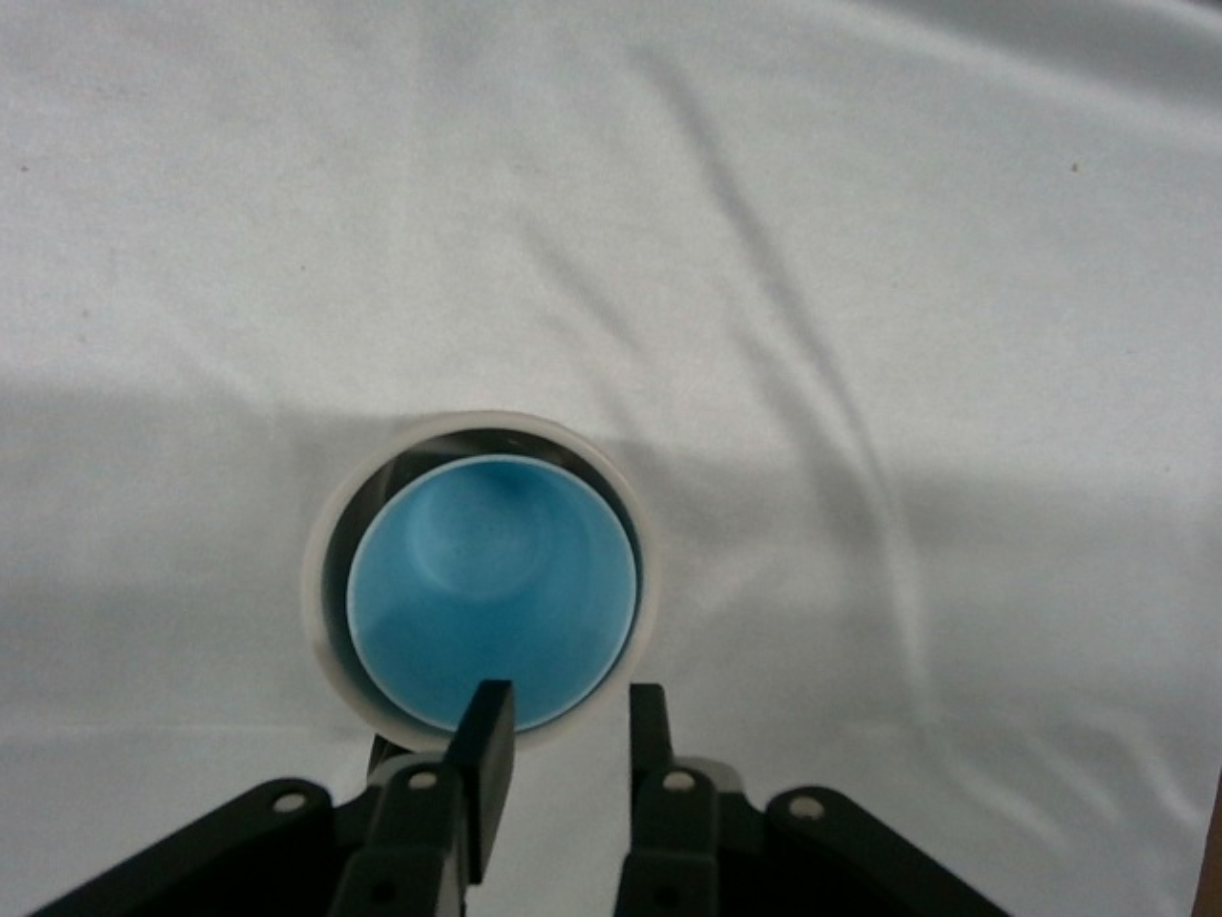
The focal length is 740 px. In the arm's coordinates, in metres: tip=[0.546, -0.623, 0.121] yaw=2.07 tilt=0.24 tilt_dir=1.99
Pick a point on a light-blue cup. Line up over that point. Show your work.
Light-blue cup: pixel (482, 553)
Going straight down, the gripper lands at: (525, 627)
Offset right in the image ≈ -0.012 m
Offset up in the image ≈ 0.020 m
Image right, in the arm's axes = (cos(yaw), sin(yaw)) = (cos(2.07), sin(2.07)) = (-0.479, 0.878)
Image up, in the arm's axes = (-sin(yaw), cos(yaw)) = (-0.878, -0.479)
Move = offset right · image right + offset up · image up = -0.012 · (-0.479, 0.878) + 0.020 · (-0.878, -0.479) = (-0.012, -0.020) m
Goal = tip + move = (0.546, -0.623) + (-0.012, -0.020) = (0.534, -0.643) m
Length of the move = √((-0.012)² + (-0.020)²) = 0.023 m
Lined up before moving (within 0.02 m)? 0.023 ≥ 0.02, so no
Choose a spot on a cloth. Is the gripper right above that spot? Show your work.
Cloth: pixel (863, 272)
Going straight down, the gripper lands at: (525, 627)
Offset right in the image ≈ 0.146 m
Offset up in the image ≈ 0.124 m
Image right, in the arm's axes = (cos(yaw), sin(yaw)) = (cos(2.07), sin(2.07)) = (-0.479, 0.878)
Image up, in the arm's axes = (-sin(yaw), cos(yaw)) = (-0.878, -0.479)
Move = offset right · image right + offset up · image up = 0.146 · (-0.479, 0.878) + 0.124 · (-0.878, -0.479) = (-0.179, 0.069) m
Goal = tip + move = (0.546, -0.623) + (-0.179, 0.069) = (0.367, -0.554) m
Length of the move = √((-0.179)² + 0.069²) = 0.192 m
Lined up (within 0.02 m)? 0.192 ≥ 0.02, so no
